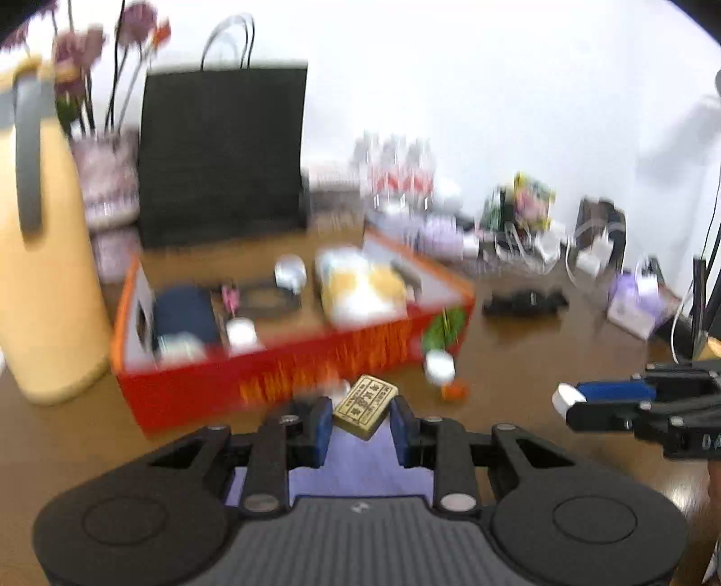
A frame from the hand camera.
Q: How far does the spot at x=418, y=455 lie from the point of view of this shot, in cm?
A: I'd say 10.1 centimetres.
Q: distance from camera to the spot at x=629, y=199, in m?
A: Close to 1.139 metres.
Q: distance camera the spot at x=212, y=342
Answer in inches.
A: Around 11.7 inches.
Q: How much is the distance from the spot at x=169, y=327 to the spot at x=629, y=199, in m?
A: Around 1.798 metres, point to point.
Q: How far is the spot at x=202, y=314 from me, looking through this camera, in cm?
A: That's 32.3 centimetres.
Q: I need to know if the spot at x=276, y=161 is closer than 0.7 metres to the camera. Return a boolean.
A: true
